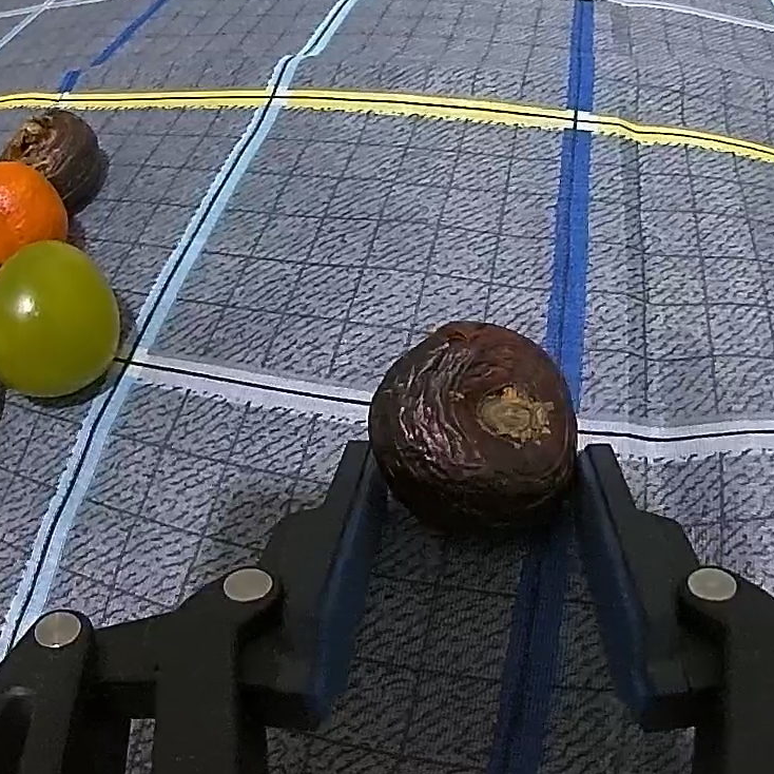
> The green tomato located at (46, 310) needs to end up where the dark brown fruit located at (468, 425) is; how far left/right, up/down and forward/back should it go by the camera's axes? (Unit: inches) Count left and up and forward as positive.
-3.6, -0.7, -0.5
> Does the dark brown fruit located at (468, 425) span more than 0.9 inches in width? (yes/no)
yes
